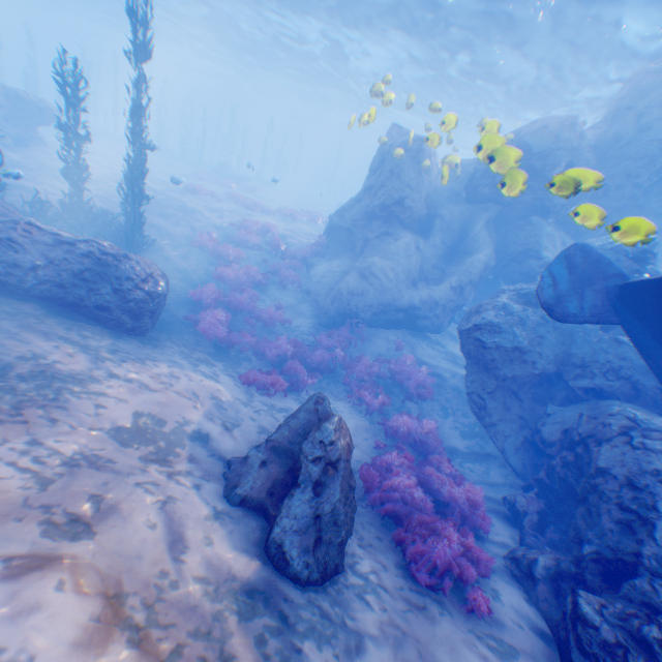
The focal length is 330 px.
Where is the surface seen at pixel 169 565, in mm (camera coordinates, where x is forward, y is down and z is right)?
(3396, 2404, -1661)

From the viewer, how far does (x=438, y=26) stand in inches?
722

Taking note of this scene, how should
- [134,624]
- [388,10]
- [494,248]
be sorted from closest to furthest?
1. [134,624]
2. [494,248]
3. [388,10]

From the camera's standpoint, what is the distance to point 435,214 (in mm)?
15367

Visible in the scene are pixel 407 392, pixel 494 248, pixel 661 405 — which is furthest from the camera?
pixel 494 248

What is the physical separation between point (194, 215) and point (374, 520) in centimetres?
1836

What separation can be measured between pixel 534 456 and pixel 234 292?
11496 millimetres

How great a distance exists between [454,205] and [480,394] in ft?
31.7

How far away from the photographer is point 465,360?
34.1ft

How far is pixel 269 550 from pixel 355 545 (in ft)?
5.78

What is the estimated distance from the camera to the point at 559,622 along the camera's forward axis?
15.6 feet

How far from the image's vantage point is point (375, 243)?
580 inches

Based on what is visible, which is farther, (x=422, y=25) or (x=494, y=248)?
(x=422, y=25)

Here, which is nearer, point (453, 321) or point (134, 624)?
point (134, 624)

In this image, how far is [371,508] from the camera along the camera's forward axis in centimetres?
669

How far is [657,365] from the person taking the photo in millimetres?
7070

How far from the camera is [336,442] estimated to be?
511 centimetres

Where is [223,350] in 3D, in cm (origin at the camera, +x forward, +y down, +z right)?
(1125, 65, -364)

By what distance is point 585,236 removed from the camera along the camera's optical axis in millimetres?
14953

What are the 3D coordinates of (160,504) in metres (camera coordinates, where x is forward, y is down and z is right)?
(4.18, 2.19, -2.15)

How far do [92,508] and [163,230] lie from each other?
1565cm

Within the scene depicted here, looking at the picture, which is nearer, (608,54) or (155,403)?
(155,403)

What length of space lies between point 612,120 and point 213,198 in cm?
2272
